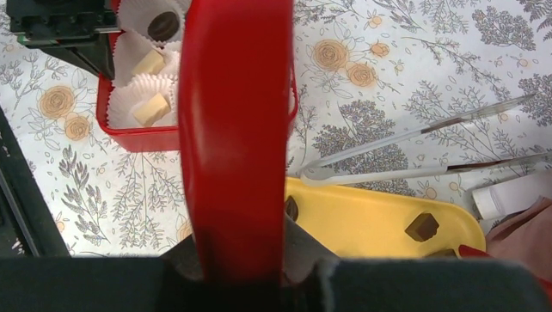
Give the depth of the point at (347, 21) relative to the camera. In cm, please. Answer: roughly 42.7 cm
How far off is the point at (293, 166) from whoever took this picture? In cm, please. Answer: roughly 37.6 cm
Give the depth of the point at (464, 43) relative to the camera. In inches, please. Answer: roughly 16.7 in
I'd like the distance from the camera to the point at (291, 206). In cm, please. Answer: roughly 35.3 cm
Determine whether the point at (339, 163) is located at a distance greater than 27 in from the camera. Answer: no
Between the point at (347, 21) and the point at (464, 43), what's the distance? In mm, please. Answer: roughly 132 mm
